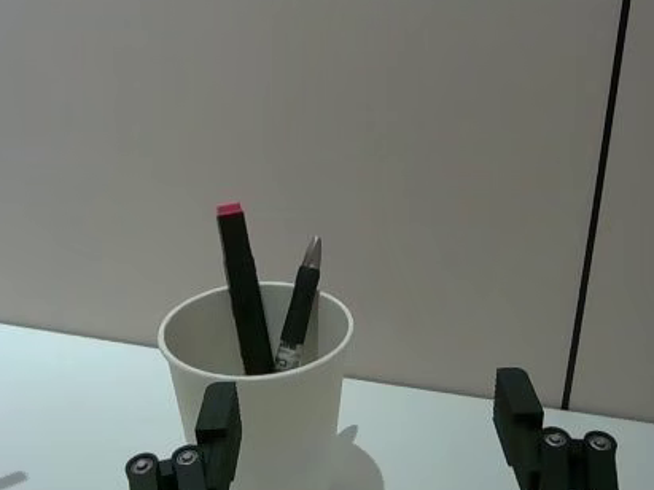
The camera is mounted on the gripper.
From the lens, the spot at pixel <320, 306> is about 0.315 m away.
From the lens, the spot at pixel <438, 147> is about 0.371 m away.
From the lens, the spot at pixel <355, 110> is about 0.377 m away.
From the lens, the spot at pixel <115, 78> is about 0.415 m away.
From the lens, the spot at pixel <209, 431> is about 0.152 m away.
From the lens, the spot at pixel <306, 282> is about 0.311 m away.
